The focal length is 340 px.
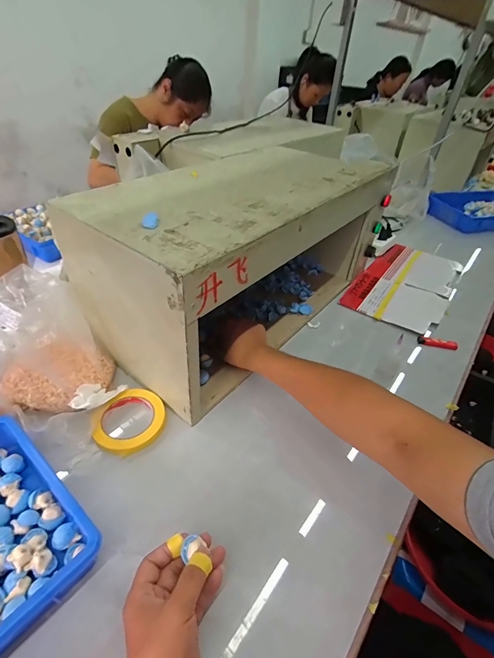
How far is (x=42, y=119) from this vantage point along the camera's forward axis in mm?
1810

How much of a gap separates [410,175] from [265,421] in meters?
1.073

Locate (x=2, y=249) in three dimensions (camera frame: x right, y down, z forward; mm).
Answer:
(-445, -144, 611)

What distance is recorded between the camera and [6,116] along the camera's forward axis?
5.522 feet

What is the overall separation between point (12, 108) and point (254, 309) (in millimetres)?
1870

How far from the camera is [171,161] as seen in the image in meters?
0.823

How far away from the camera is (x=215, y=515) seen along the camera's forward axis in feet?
1.443

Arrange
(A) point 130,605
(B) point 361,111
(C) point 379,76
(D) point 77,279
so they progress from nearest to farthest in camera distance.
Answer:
(A) point 130,605
(D) point 77,279
(B) point 361,111
(C) point 379,76

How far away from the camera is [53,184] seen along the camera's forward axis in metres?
1.921

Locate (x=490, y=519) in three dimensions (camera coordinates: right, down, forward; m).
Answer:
(0.210, 0.164, 0.290)

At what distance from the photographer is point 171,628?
0.930 feet

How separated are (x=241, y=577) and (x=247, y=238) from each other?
406 mm

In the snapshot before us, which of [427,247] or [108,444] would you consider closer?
[108,444]

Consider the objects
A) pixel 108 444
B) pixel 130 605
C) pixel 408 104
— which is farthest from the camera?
pixel 408 104

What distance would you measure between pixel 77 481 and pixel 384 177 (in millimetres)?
806

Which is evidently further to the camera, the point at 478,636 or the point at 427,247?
the point at 427,247

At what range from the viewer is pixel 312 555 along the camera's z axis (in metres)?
0.412

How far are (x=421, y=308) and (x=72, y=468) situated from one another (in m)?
0.853

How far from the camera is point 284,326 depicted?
28.51 inches

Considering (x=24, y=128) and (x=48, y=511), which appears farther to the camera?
(x=24, y=128)

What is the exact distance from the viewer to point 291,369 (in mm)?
516

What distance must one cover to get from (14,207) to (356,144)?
1757 millimetres

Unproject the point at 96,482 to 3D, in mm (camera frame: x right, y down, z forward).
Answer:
(-207, 211, 461)
